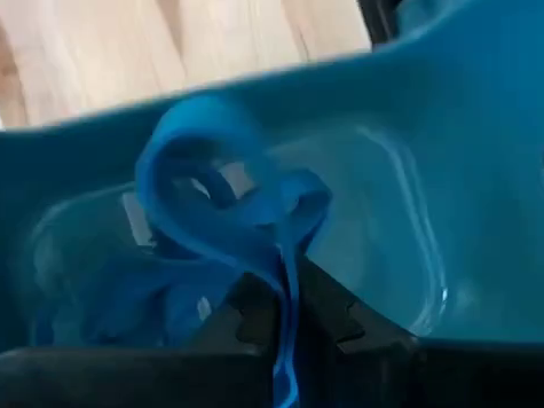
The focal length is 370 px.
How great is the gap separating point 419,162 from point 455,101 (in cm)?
5.0

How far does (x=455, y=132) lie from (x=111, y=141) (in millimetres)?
174

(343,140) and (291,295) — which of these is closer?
(291,295)

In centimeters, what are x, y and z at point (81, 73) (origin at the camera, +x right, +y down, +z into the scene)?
(-10.8, -7.4, 20.3)

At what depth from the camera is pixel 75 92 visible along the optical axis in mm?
202

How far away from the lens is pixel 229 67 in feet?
0.741

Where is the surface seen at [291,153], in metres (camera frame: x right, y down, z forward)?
(0.012, -0.031, 0.230)

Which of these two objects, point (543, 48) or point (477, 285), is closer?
point (543, 48)

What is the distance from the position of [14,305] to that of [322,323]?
183mm

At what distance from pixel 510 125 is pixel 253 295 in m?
0.158

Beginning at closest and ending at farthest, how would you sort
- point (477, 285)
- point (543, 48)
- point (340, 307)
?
point (340, 307) < point (543, 48) < point (477, 285)

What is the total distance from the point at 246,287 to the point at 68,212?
157 millimetres

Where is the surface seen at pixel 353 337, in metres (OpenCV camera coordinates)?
(0.013, 0.022, 0.061)

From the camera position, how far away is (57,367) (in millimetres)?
33

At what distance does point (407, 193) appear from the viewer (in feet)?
0.791

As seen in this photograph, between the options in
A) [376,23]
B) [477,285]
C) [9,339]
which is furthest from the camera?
[376,23]

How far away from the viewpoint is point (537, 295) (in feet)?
0.640

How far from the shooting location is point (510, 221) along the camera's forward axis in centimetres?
19.5

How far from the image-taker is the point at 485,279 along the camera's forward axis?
217 millimetres

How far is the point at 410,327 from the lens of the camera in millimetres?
240

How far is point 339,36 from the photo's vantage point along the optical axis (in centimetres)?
24.6

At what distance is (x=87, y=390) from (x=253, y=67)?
221mm

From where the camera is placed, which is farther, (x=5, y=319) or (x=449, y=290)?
(x=449, y=290)
